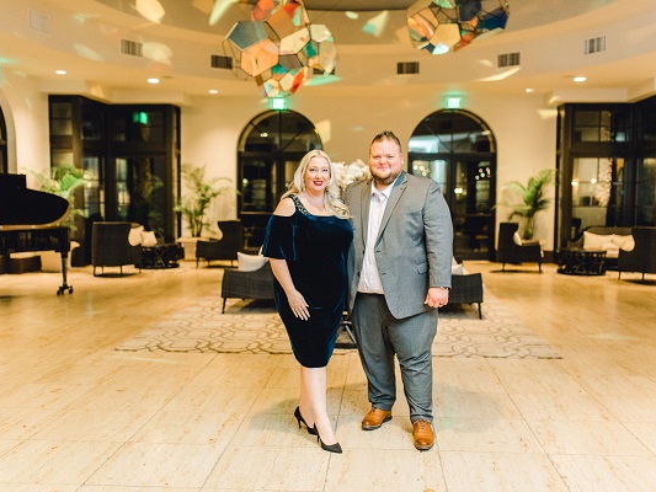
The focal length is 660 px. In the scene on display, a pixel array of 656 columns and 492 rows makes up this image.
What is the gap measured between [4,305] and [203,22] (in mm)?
6169

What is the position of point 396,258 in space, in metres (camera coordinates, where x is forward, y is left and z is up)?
(3.42, -0.36, -0.07)

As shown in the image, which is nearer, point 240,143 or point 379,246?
point 379,246

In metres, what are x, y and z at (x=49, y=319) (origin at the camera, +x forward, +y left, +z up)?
(7.22, 3.05, -0.80)

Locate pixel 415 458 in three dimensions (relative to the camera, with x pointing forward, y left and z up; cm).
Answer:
(327, -44, -106)

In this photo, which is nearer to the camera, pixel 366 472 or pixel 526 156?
pixel 366 472

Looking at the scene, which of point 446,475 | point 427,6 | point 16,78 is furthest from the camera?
point 16,78

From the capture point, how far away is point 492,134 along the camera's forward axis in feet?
47.2

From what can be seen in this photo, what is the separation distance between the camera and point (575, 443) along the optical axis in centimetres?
348

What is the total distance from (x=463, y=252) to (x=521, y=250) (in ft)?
8.60

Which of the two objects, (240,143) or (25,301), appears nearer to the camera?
(25,301)

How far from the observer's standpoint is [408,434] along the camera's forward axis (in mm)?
3603

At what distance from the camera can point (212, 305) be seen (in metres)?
8.21

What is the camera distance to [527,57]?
1192cm

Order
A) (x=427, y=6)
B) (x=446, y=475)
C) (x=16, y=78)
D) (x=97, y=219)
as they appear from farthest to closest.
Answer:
(x=97, y=219), (x=16, y=78), (x=427, y=6), (x=446, y=475)

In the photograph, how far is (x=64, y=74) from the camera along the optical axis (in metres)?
11.8

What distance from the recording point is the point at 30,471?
3114 mm

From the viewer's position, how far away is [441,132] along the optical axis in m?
14.6

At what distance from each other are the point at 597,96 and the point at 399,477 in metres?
11.9

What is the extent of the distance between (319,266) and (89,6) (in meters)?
8.26

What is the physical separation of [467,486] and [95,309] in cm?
602

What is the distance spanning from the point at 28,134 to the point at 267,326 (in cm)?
771

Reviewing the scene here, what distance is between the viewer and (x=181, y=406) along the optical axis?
414 centimetres
